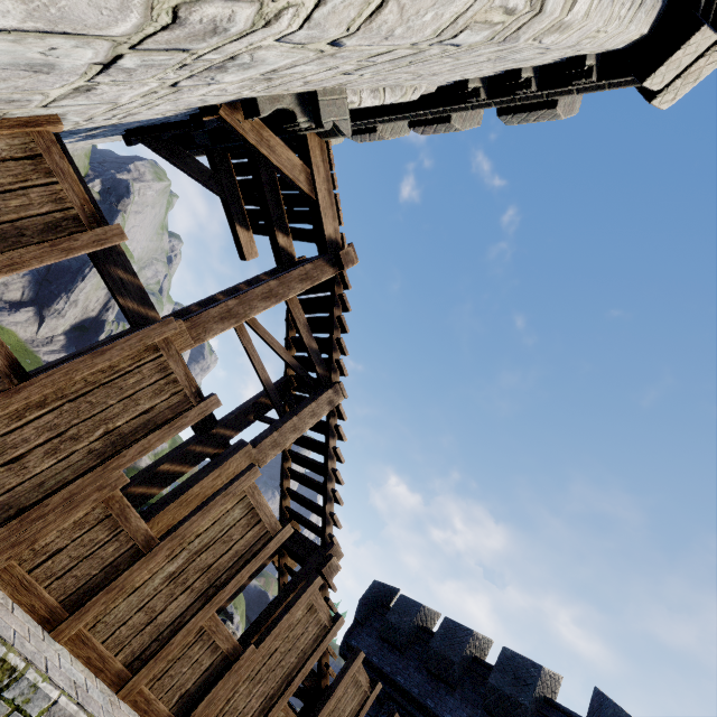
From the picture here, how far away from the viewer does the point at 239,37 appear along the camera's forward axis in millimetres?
1647

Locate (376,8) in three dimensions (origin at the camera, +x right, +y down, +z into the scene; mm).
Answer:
(93, -1752, 1794)

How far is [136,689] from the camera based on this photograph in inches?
142

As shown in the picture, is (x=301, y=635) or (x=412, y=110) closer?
(x=301, y=635)

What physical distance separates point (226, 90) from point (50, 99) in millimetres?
1407

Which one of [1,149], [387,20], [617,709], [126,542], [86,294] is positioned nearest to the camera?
[387,20]

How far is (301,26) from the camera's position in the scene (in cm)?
167

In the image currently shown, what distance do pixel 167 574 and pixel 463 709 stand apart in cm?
1287

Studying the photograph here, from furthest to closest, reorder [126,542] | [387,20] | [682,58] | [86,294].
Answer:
[86,294] → [682,58] → [126,542] → [387,20]

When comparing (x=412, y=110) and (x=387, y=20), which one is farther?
(x=412, y=110)

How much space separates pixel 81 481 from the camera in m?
3.20

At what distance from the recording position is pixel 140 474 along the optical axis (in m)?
5.59

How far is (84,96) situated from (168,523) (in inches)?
172

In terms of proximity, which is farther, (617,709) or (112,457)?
(617,709)

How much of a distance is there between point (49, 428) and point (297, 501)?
16.3ft

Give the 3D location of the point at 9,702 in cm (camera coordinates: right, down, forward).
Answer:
(-244, 241, 251)

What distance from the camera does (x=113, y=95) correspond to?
2582mm

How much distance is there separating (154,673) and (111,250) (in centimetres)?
511

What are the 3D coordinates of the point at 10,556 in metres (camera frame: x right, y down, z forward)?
(-2.82, 1.60, 2.90)

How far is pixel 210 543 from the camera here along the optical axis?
4102 mm

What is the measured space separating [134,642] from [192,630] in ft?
1.82

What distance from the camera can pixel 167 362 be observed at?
3.67 m

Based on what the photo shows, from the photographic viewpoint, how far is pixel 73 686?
115 inches
